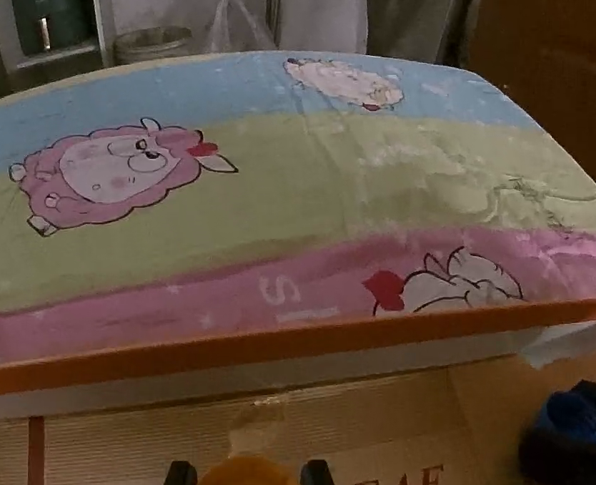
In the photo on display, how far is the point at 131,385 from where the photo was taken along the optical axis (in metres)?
0.119

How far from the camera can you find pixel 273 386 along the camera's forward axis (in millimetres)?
135

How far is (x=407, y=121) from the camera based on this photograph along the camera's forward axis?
305 mm

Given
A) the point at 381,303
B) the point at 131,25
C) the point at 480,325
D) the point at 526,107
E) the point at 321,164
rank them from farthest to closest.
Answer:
the point at 131,25, the point at 526,107, the point at 321,164, the point at 381,303, the point at 480,325

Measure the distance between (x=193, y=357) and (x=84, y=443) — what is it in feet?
0.157

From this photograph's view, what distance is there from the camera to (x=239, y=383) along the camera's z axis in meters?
0.131

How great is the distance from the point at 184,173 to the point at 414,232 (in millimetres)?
121

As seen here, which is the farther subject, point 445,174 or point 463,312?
point 445,174

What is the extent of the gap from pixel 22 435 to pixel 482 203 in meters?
0.252

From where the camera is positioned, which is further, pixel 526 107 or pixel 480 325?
pixel 526 107

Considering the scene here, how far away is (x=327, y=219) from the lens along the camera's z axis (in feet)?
0.687

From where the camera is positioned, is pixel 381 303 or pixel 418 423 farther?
pixel 381 303

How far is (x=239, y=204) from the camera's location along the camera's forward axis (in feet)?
0.697

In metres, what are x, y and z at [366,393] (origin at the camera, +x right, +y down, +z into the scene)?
(0.024, 0.050, 0.141)

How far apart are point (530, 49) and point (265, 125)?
0.694 meters

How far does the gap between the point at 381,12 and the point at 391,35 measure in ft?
0.310

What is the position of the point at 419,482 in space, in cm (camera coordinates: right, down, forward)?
(4.0, 7.2, 11.9)

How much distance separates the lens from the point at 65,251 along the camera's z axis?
183 millimetres

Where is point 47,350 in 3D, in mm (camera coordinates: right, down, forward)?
(-94, 37, 143)

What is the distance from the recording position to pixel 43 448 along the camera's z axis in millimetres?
113

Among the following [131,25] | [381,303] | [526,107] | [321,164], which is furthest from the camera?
[131,25]

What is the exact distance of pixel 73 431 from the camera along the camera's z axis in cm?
11.8

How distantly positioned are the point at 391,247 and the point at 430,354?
66 mm
